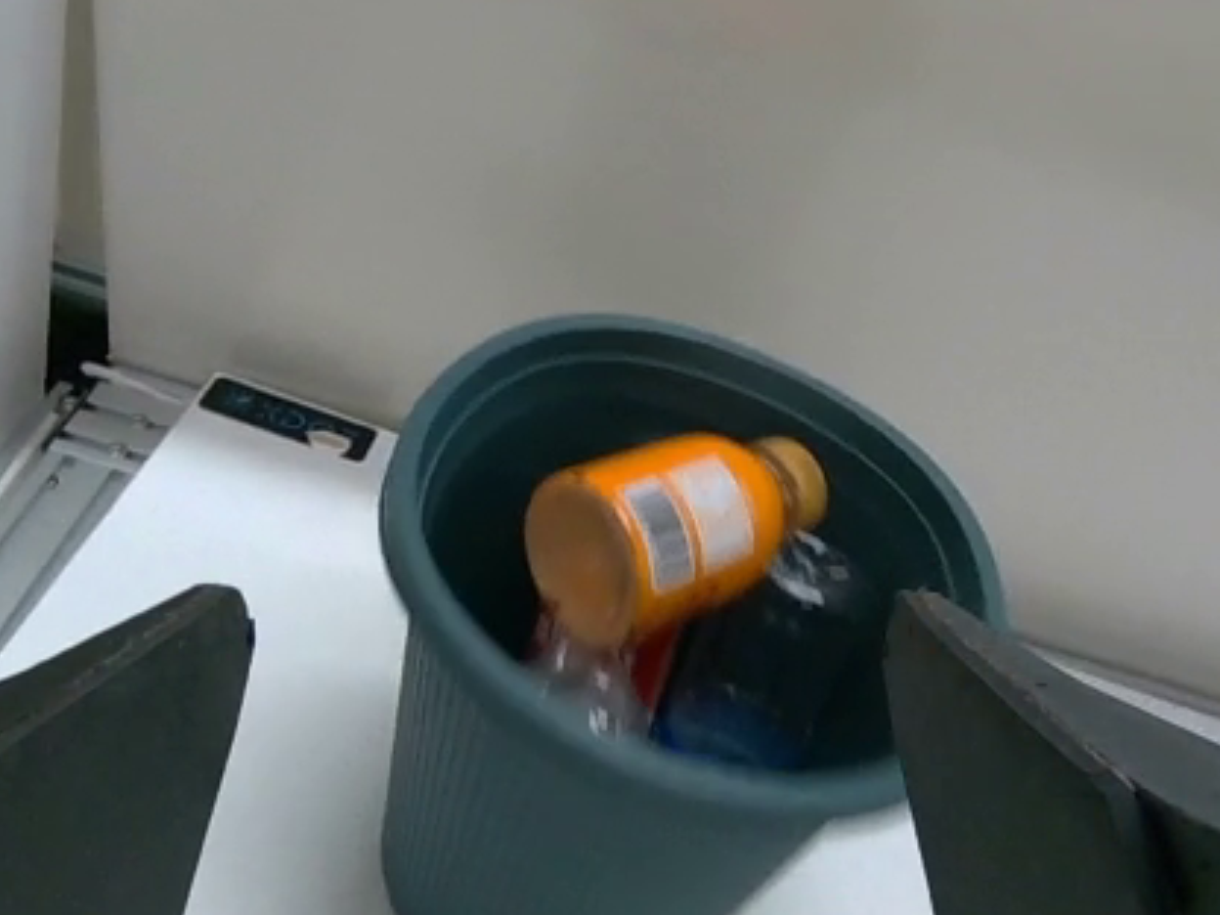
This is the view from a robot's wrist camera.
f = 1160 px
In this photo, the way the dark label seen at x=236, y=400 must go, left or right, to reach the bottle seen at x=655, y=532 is right.
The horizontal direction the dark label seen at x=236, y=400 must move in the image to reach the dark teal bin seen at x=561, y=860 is right.
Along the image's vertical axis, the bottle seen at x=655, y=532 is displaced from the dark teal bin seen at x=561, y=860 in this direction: up.
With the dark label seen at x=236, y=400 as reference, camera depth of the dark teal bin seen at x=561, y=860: closer.
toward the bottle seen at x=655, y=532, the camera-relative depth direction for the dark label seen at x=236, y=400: closer
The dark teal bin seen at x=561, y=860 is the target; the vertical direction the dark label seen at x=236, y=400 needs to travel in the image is down.
